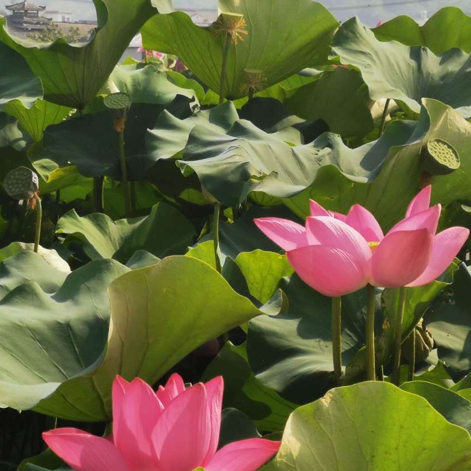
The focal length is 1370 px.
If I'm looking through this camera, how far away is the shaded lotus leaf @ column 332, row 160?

Roughly 2.05 m.

